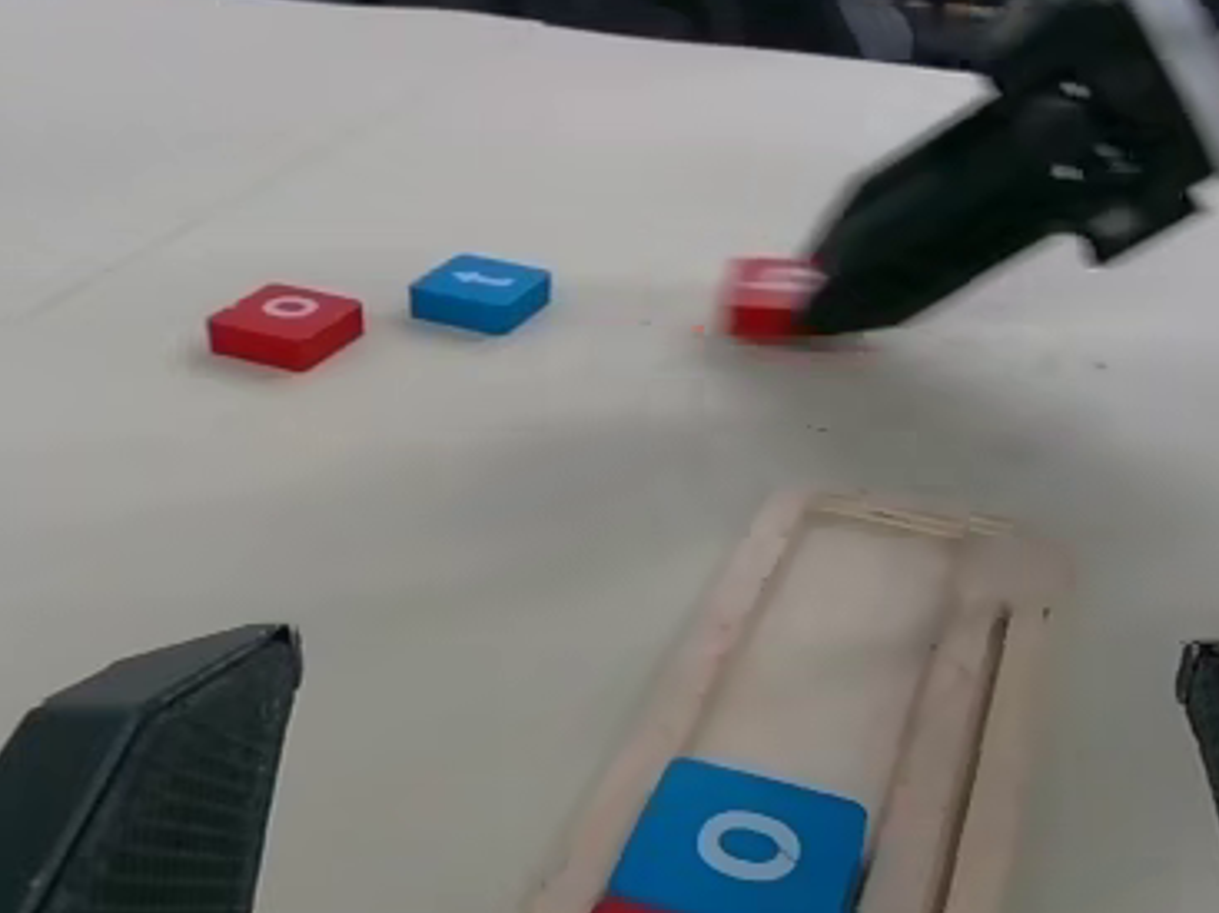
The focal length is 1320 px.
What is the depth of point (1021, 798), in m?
0.220
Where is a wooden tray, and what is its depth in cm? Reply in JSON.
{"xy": [868, 642], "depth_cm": 25.1}
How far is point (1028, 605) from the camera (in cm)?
26.4
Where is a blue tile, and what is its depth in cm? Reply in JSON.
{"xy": [752, 854], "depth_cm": 18.5}
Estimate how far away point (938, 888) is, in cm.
19.1
